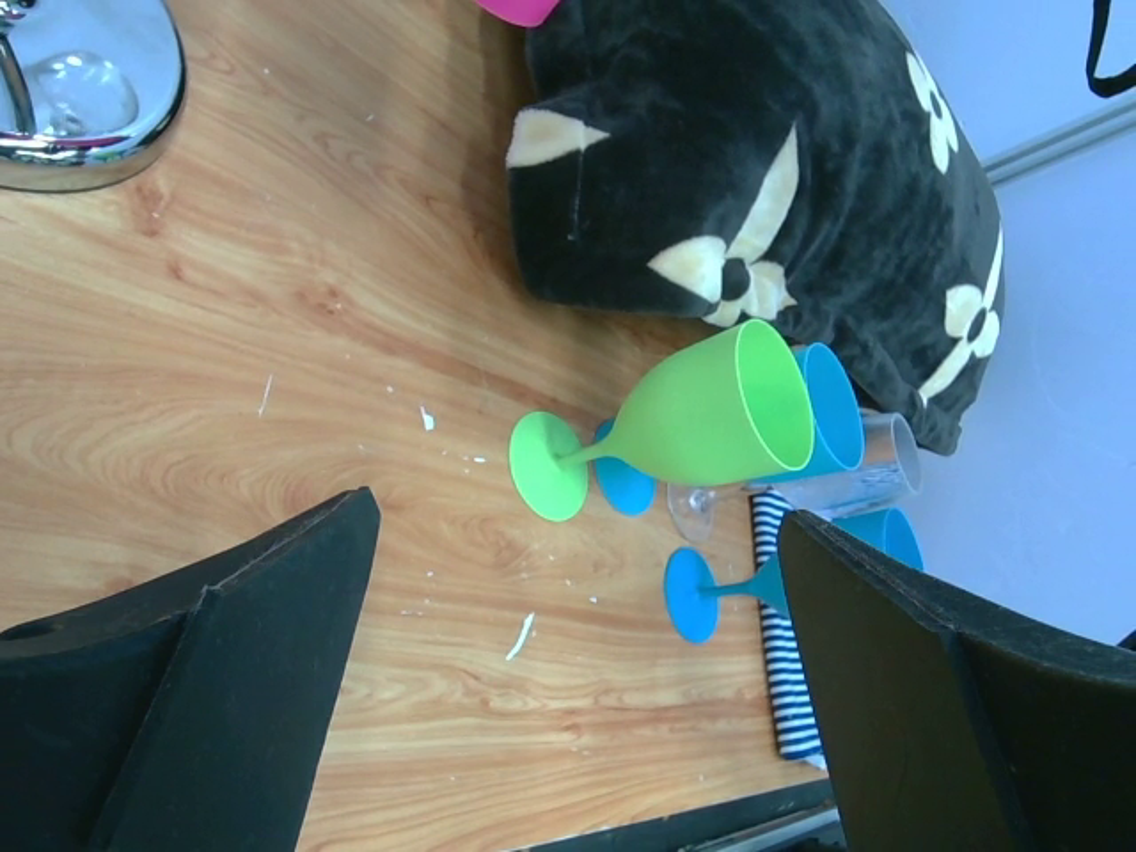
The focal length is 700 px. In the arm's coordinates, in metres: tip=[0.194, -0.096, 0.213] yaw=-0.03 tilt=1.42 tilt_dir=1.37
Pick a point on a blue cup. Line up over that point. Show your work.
Blue cup: at (838, 426)
Spot straight below the gripper: (190, 627)
Gap right in the picture ≈ 0.308 m
Gap up in the picture ≈ 0.161 m
Picture right, in the arm's axes = (cos(yaw), sin(yaw)) = (cos(-0.03), sin(-0.03)) = (1.000, -0.030)
Picture up, in the arm's axes = (-sin(yaw), cos(yaw)) = (0.030, 1.000)
Move = gap right × picture right + gap up × picture up = 0.308 × (1.000, -0.030) + 0.161 × (0.030, 1.000) = (0.313, 0.152) m
Goal = tip + move = (0.194, -0.096) + (0.313, 0.152) = (0.507, 0.056) m
Length of the move = √(0.313² + 0.152²) = 0.348 m
Lined up already (within 0.02 m)? 0.348 ≥ 0.02, so no
